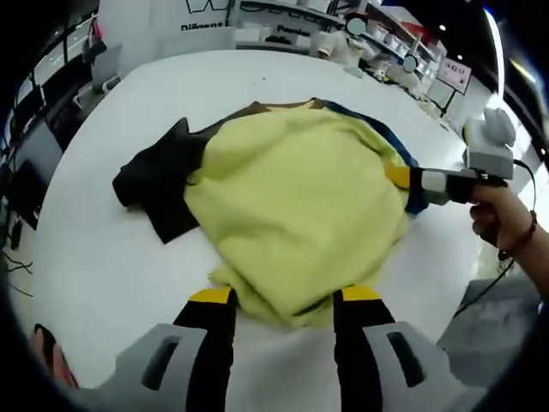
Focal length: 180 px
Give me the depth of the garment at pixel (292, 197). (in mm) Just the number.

165

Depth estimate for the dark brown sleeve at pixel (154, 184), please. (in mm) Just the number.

126

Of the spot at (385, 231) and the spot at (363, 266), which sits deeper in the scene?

spot at (385, 231)

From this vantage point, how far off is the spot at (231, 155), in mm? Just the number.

159

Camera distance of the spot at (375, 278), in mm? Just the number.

144

